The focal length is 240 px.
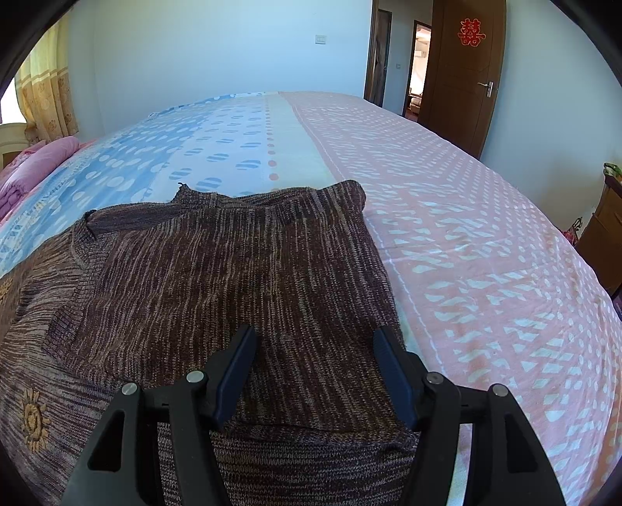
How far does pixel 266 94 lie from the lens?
0.82 m

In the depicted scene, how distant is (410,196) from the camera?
230 millimetres

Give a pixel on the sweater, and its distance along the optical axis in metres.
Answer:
(218, 295), 0.128 metres

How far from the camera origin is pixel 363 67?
4.869ft

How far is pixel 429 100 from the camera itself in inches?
72.20

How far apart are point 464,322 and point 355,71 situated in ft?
7.26

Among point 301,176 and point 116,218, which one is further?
point 301,176

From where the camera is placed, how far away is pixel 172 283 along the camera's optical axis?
5.14 inches

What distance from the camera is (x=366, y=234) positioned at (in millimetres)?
158

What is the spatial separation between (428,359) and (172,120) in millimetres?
861

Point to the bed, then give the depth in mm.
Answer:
(446,194), 241 mm

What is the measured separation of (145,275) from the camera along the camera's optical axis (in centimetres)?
13.2

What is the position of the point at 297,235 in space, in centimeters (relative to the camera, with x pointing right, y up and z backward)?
(-1.1, 2.2, -16.1)

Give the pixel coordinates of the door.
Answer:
[462,65]

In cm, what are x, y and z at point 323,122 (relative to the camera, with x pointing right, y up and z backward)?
(2.0, 29.9, -42.9)

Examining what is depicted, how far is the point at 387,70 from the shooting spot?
2615 millimetres

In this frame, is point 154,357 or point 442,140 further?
point 442,140

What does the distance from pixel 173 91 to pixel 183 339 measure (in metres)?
2.15

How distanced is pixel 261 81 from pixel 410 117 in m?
2.81

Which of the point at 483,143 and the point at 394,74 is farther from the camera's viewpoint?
the point at 394,74
